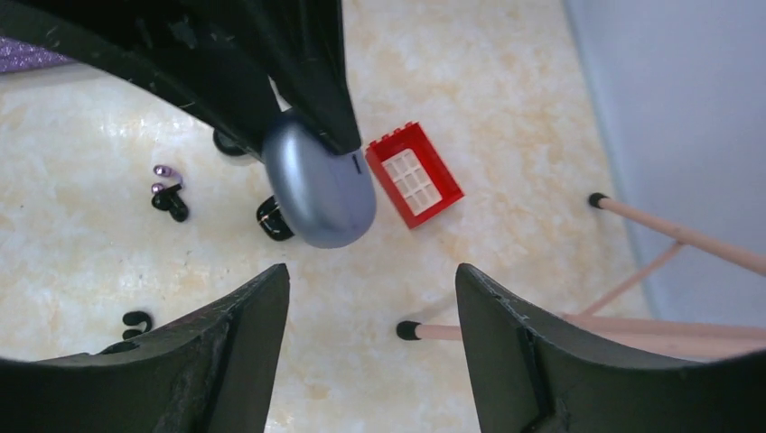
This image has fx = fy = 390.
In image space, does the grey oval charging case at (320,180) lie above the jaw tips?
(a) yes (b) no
a

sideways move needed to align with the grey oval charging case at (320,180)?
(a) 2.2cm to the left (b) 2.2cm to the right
a

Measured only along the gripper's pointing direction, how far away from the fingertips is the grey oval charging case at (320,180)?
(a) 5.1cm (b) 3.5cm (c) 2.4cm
b

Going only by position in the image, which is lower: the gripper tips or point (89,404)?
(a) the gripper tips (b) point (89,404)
b

